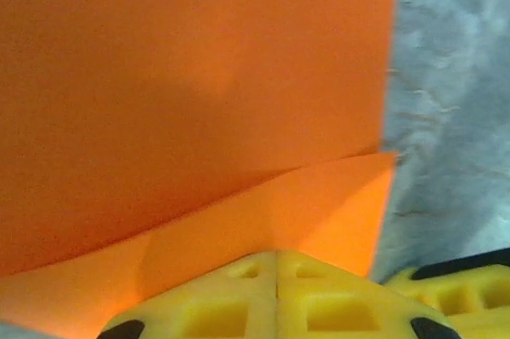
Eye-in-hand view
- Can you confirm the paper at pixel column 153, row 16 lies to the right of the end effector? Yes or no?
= No.
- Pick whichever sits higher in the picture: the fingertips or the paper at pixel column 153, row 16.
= The paper at pixel column 153, row 16.
